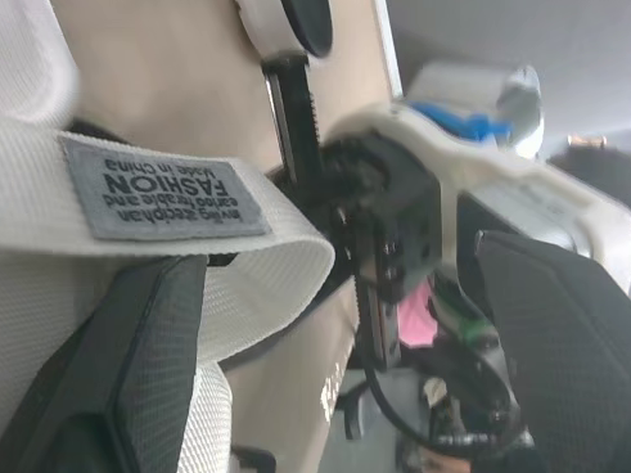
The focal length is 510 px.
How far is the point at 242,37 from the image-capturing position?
0.898ft

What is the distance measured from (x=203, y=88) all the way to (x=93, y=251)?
17.0 cm

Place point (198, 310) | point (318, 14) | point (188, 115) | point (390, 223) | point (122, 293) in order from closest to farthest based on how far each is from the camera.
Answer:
point (122, 293)
point (198, 310)
point (390, 223)
point (188, 115)
point (318, 14)

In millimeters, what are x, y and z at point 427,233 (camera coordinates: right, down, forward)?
(36, -1, 164)

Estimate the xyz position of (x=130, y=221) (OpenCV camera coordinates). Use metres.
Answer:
(-0.030, -0.003, 0.083)

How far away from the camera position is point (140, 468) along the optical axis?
64 millimetres

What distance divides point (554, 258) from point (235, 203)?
61 mm

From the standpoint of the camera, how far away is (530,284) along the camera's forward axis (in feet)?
0.274

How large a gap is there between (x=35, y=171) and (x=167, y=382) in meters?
0.038

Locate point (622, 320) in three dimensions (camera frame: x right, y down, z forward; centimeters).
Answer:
(4.0, 1.1, 6.6)

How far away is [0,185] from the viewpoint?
0.069 meters

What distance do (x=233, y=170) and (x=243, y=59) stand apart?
0.176 metres

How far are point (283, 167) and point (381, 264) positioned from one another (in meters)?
0.054

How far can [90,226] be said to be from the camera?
0.073m

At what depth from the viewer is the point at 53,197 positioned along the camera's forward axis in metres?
0.075

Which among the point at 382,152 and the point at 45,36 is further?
the point at 382,152

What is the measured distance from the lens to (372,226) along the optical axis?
0.158m

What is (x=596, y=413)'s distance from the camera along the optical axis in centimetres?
6.5

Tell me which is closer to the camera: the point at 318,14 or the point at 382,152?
the point at 382,152

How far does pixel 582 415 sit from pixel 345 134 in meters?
0.138

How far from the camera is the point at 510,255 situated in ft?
0.299

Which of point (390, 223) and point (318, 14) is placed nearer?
point (390, 223)

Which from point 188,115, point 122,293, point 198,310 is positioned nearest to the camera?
point 122,293
